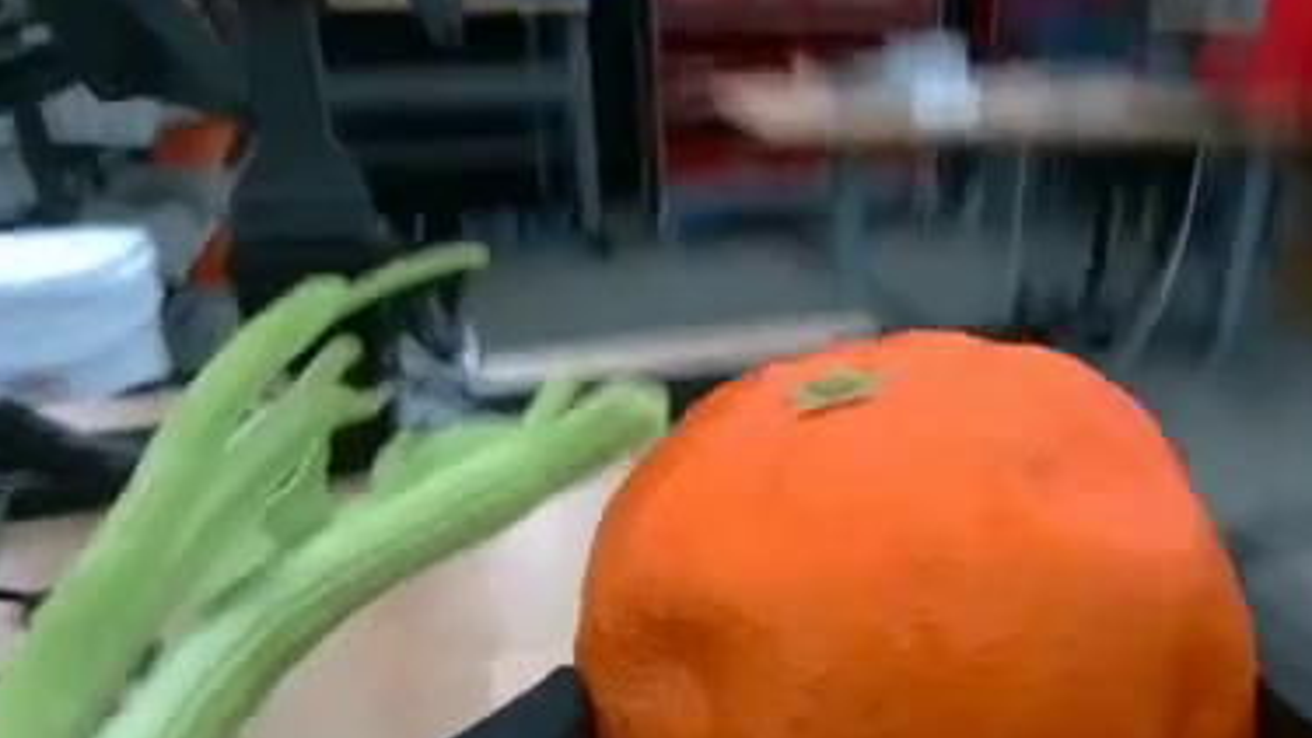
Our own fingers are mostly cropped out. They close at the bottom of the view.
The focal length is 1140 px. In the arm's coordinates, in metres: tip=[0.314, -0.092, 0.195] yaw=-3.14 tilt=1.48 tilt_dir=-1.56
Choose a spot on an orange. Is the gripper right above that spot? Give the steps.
Orange: pixel (925, 701)
Spot straight below the gripper: (908, 702)
Error right in the picture: about -0.001 m
Error up in the picture: about -0.022 m
Picture right, in the arm's axes = (cos(yaw), sin(yaw)) = (cos(-3.14), sin(-3.14)) = (-1.000, -0.002)
Picture up, in the arm's axes = (-sin(yaw), cos(yaw)) = (0.002, -1.000)
Move = error right * picture right + error up * picture up = -0.001 * (-1.000, -0.002) + (-0.022) * (0.002, -1.000) = (0.001, 0.022) m
Target = tip + move = (0.314, -0.092) + (0.001, 0.022) = (0.315, -0.070) m
Distance to move = sqrt(0.001^2 + 0.022^2) = 0.022 m
Lined up (within 0.02 m)? 0.022 >= 0.02, so no
